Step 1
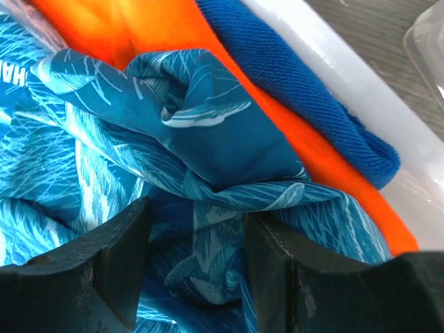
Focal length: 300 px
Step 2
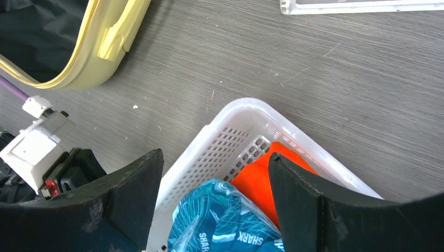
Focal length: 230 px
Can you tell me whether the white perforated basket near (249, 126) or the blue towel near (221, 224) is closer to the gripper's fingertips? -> the blue towel
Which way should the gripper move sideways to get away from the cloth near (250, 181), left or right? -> left
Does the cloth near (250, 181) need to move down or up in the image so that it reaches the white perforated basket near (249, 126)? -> up
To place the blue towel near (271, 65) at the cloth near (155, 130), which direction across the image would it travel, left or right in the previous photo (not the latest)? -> left
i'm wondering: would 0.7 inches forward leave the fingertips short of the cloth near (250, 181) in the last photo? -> yes
